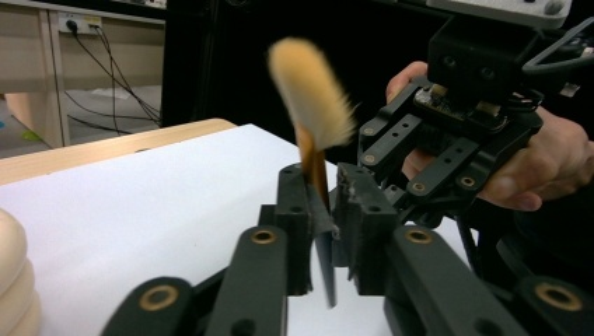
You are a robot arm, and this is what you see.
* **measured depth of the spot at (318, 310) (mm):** 305
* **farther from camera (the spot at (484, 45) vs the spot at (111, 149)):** spot at (111, 149)
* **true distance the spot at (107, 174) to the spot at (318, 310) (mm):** 331
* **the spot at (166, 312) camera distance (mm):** 50
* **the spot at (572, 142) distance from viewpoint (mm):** 171
